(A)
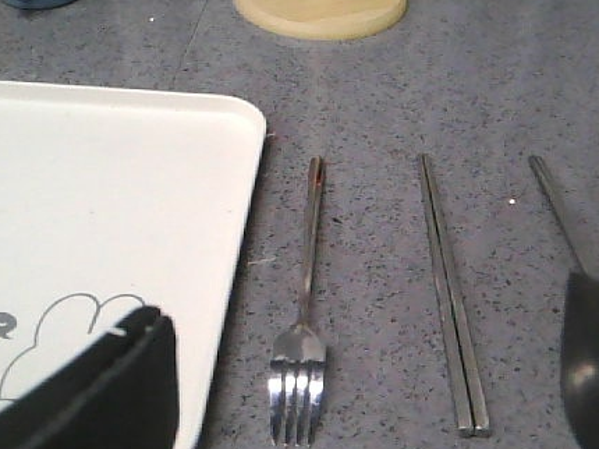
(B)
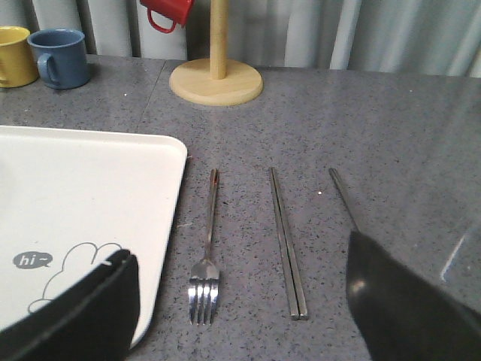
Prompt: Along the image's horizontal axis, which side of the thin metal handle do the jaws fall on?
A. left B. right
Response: A

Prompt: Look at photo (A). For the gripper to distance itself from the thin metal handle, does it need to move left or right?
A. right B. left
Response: B

